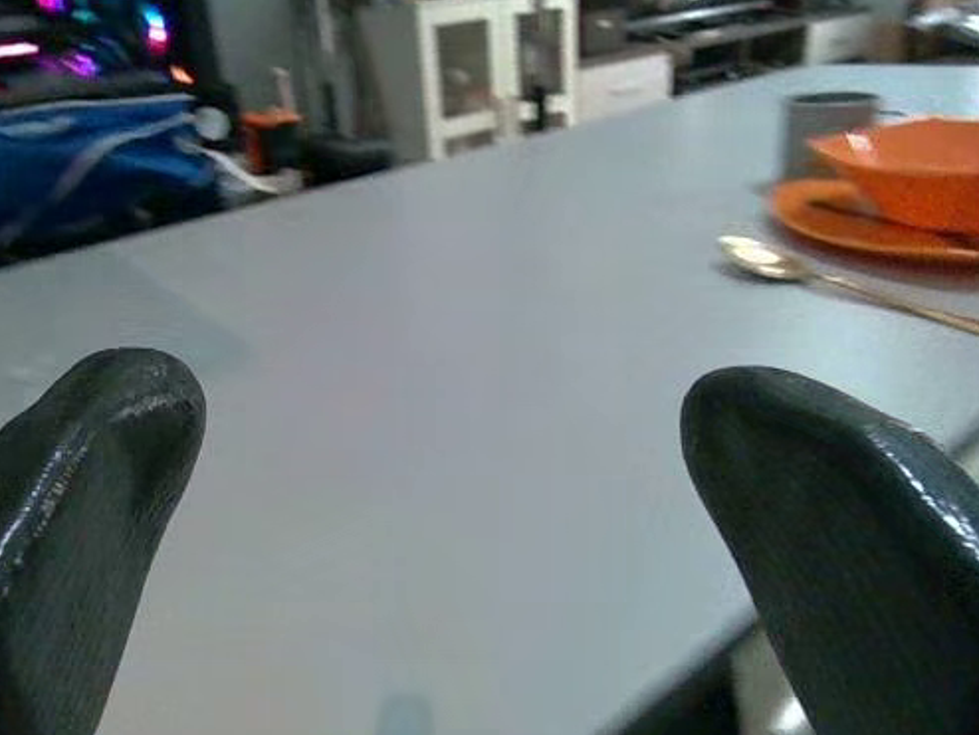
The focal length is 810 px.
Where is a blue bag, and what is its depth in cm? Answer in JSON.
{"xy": [40, 173], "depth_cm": 85.7}
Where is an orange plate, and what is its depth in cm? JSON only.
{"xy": [823, 209], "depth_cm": 60.4}
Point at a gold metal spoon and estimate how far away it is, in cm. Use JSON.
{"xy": [754, 256], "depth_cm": 53.0}
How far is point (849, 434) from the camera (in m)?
0.075
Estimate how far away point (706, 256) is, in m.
0.560
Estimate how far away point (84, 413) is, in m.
0.076
